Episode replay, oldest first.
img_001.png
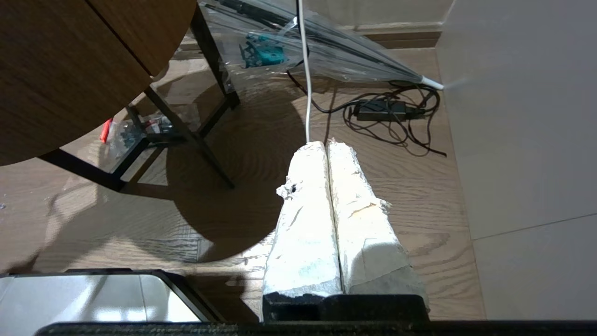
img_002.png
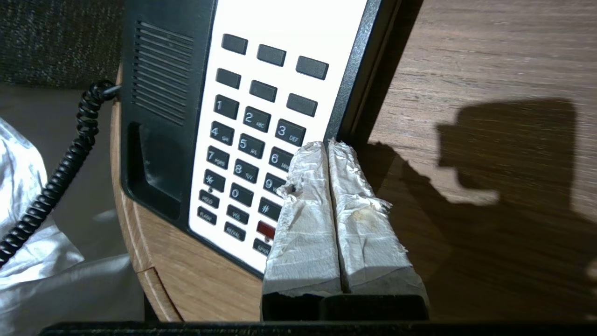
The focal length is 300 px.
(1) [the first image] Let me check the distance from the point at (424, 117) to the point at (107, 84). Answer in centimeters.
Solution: 65.2
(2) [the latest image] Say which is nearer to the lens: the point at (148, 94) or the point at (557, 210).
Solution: point at (557, 210)
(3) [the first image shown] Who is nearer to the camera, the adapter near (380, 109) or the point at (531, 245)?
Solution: point at (531, 245)
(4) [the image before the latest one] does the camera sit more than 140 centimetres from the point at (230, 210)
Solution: no
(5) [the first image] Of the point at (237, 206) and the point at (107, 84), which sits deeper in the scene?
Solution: point at (237, 206)
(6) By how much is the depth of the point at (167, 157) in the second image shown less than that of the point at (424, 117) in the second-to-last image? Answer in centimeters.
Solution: 52.7
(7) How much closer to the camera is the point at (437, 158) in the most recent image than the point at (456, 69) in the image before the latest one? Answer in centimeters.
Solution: 51.2
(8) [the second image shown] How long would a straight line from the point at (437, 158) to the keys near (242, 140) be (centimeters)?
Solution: 9.4
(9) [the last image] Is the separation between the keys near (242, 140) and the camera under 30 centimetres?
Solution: yes
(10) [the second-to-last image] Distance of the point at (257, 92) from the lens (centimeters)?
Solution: 75.9
